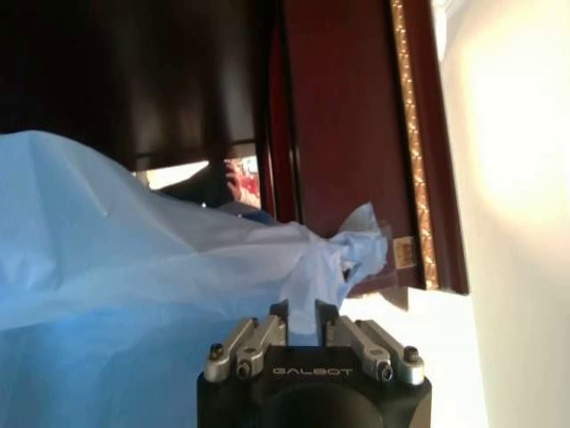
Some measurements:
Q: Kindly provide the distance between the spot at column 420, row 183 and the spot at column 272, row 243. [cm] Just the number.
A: 17.7
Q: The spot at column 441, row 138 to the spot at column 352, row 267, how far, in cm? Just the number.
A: 14.7
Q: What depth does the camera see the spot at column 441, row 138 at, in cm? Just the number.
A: 31.7
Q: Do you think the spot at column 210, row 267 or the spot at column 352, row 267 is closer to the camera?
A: spot at column 210, row 267
